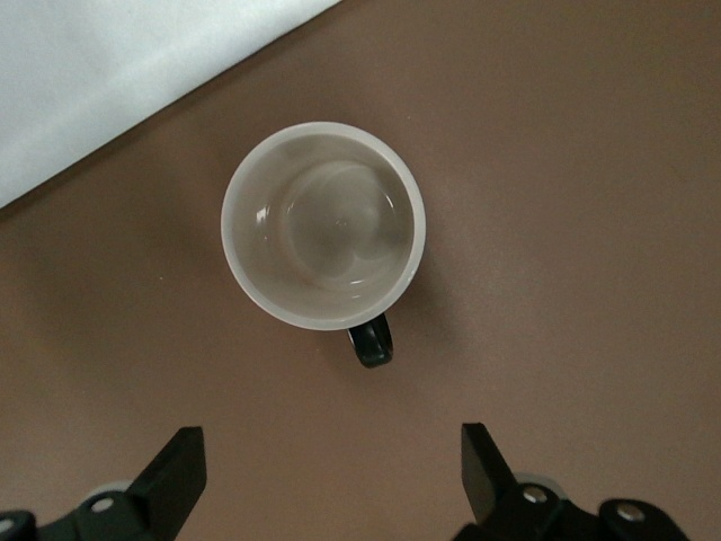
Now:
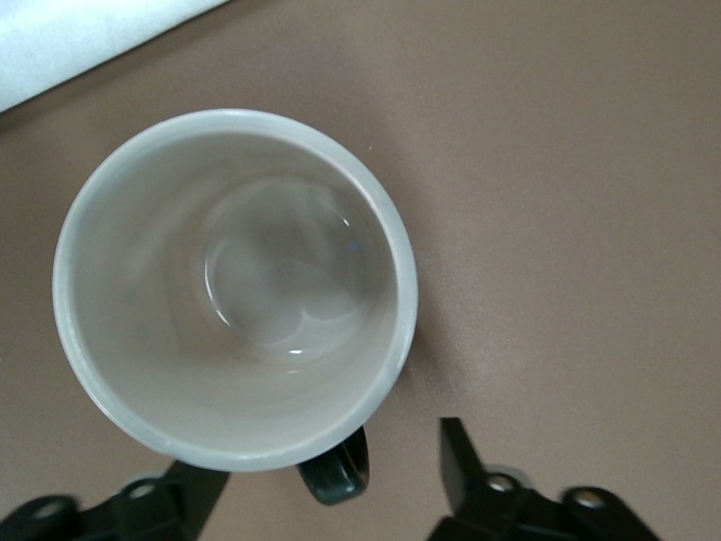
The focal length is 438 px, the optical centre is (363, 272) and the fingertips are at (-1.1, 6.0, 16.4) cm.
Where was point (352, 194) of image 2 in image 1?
[387, 169]
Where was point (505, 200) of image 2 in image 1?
[498, 157]
